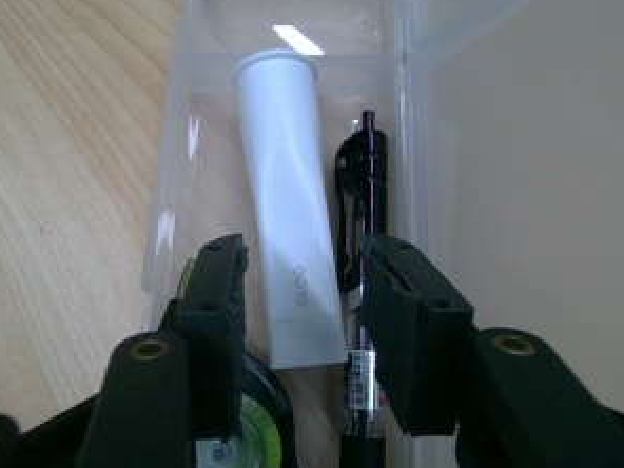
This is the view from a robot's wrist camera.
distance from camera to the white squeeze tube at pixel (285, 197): 4.1 in
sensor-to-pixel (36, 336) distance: 5.3 in
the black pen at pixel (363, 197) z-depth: 5.6 in
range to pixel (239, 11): 6.6 in
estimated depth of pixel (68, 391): 5.1 in
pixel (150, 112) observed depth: 6.1 in
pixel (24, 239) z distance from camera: 5.6 in
